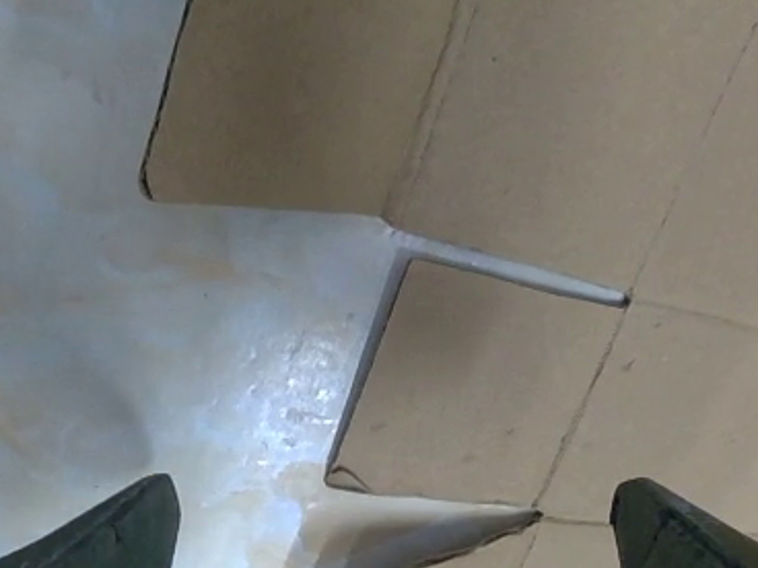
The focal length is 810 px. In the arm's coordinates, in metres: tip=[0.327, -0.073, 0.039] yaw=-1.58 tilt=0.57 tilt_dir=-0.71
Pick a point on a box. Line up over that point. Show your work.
Box: pixel (756, 116)
Where the gripper would land: (357, 434)
Offset right in the image ≈ 0.093 m
Offset up in the image ≈ 0.061 m
Image right, in the arm's axes = (cos(yaw), sin(yaw)) = (cos(-1.58), sin(-1.58)) = (-0.009, -1.000)
Image up, in the arm's axes = (-sin(yaw), cos(yaw)) = (1.000, -0.009)
Move = offset right × image right + offset up × image up = 0.093 × (-0.009, -1.000) + 0.061 × (1.000, -0.009) = (0.060, -0.094) m
Goal = tip + move = (0.327, -0.073) + (0.060, -0.094) = (0.387, -0.167) m
Distance to move = √(0.060² + (-0.094)²) = 0.112 m
Lined up to begin with (within 0.02 m)? 0.112 ≥ 0.02, so no
